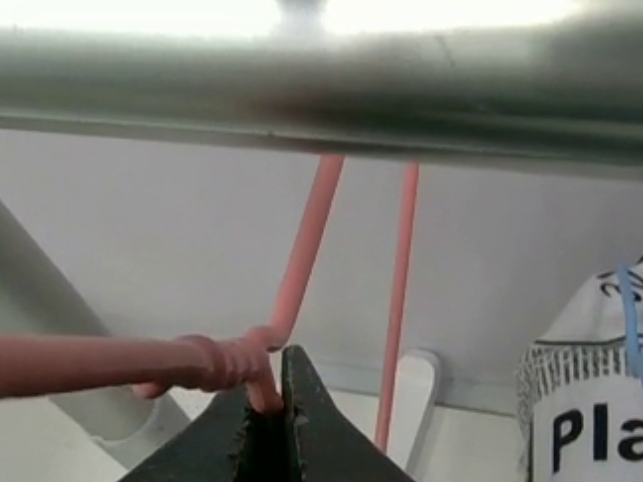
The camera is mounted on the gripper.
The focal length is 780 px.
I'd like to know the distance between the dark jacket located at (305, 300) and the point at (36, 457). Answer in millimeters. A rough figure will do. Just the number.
not in this picture

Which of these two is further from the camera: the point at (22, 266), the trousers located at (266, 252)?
trousers not found

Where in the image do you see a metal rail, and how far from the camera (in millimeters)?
(352, 12), 65mm

